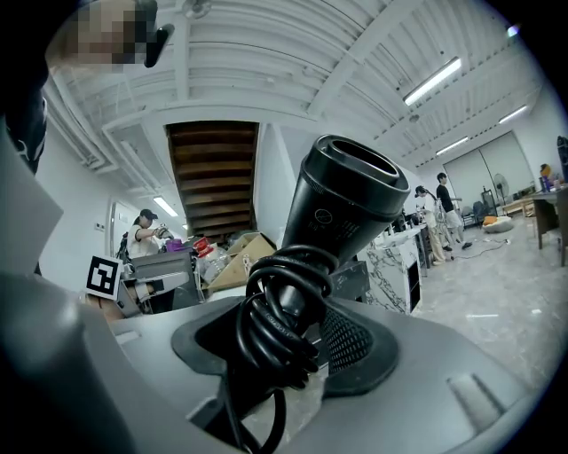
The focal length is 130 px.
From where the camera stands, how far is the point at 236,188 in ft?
7.378

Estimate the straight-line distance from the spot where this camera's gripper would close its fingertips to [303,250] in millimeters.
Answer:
43

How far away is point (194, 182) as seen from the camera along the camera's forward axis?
6.080 feet

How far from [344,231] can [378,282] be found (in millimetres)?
1337

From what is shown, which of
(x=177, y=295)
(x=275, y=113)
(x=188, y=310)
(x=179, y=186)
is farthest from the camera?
(x=179, y=186)

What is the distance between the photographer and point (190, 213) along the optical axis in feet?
6.987

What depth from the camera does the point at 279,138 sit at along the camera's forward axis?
1.530m

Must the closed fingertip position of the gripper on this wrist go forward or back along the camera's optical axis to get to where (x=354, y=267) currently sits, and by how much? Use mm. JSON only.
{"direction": "forward", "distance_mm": 438}

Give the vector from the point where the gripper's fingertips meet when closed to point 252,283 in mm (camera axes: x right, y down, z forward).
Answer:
(-18, -10, -6)

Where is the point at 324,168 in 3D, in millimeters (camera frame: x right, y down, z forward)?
(23, -34, 70)

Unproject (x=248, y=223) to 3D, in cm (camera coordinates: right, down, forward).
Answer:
(-80.7, -14.0, 290.3)

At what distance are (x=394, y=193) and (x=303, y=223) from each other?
0.202 ft

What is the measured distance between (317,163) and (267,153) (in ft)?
6.964

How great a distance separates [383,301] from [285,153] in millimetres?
1885

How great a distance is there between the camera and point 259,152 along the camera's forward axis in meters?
2.013

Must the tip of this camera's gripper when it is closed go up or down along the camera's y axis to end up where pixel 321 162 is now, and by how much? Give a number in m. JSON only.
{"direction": "up", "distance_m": 0.091}

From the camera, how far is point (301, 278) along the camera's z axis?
0.088m

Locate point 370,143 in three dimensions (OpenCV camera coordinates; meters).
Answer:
(2.029, -2.037, 2.519)

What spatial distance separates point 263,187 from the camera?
2.252 m

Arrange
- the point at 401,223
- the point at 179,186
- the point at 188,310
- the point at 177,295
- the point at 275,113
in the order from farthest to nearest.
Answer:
1. the point at 401,223
2. the point at 179,186
3. the point at 275,113
4. the point at 177,295
5. the point at 188,310

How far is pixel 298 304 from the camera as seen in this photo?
8.8 cm

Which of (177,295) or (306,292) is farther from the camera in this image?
(177,295)

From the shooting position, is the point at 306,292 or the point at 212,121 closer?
the point at 306,292

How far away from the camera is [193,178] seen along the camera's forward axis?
1840mm

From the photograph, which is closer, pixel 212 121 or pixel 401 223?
pixel 212 121

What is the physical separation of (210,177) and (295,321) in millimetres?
2423

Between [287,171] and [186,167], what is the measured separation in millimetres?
1527
